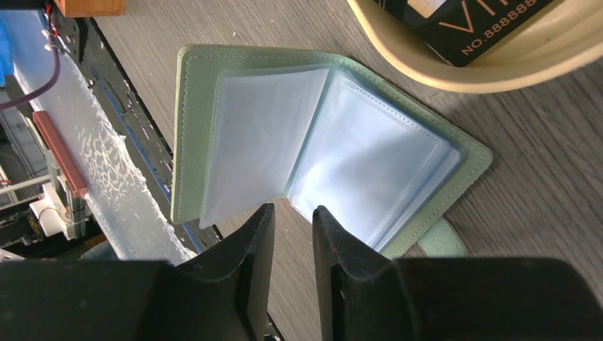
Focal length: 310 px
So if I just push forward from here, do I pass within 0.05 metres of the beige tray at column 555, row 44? No.
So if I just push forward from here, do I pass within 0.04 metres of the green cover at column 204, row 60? No.
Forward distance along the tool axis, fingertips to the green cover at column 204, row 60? Approximately 0.019 metres.
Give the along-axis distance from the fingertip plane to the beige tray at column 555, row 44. Approximately 0.011 metres.
